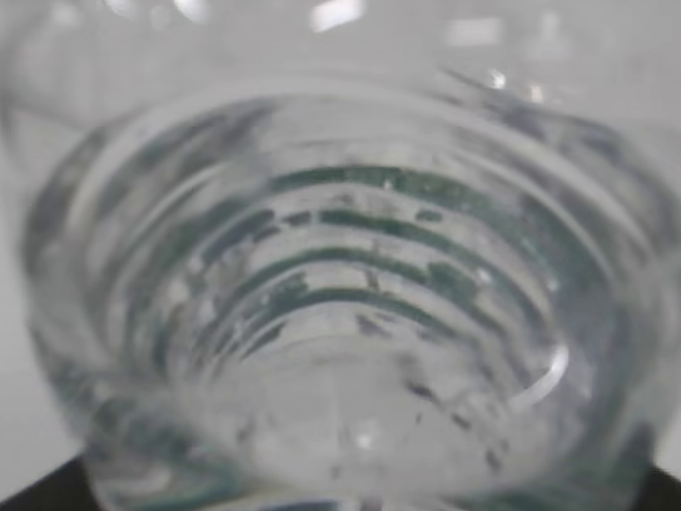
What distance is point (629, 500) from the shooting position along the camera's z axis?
6.8cm

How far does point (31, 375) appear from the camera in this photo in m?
0.368

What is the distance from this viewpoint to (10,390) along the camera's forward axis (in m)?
0.359

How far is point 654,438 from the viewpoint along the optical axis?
13.60 inches

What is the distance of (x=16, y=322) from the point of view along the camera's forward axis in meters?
0.401

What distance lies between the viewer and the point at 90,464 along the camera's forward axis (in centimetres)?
8.5

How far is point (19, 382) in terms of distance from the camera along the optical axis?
14.30 inches

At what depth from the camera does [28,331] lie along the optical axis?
0.384 m
